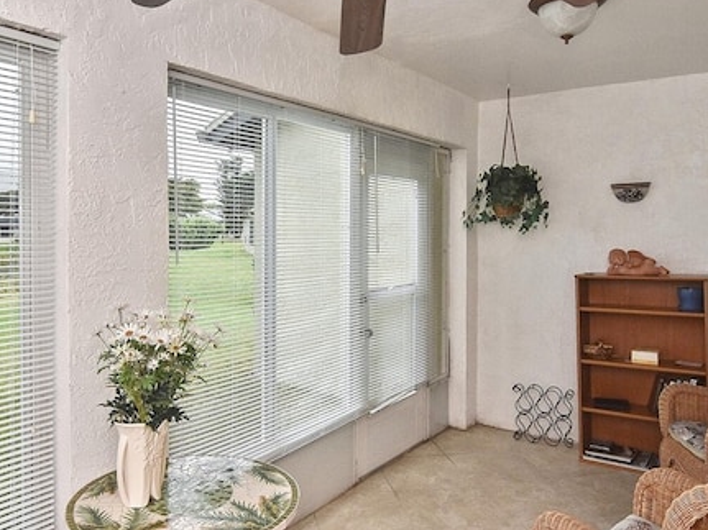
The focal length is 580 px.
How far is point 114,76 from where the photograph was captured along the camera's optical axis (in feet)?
6.54

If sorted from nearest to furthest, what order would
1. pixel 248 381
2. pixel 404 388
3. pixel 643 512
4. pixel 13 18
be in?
1. pixel 13 18
2. pixel 643 512
3. pixel 248 381
4. pixel 404 388

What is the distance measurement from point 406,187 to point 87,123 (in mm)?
2377

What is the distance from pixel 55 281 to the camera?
1.87 m

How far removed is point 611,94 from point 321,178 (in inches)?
92.1

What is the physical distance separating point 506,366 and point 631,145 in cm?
184

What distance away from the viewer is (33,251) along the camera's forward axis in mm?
1817

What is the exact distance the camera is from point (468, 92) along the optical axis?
14.2 feet

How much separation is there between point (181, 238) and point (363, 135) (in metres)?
1.52

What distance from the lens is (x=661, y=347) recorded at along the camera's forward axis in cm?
404

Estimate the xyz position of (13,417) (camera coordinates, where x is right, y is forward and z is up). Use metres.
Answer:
(-1.09, 1.77, -0.49)

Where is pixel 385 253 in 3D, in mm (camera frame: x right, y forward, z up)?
(191, 3697, 72)

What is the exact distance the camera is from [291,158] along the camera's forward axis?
291cm

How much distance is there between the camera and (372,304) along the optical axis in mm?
3581

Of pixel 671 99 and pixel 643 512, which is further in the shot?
pixel 671 99

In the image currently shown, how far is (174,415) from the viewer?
1.83 meters

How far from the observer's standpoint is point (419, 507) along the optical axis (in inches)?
127

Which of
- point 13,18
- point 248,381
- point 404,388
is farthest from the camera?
point 404,388

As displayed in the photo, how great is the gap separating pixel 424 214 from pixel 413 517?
6.64 feet

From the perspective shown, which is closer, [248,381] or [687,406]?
[248,381]

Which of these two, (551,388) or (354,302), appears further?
(551,388)

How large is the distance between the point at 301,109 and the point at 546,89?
7.00 feet

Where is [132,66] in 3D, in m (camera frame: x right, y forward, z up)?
(-0.80, 2.05, 0.72)
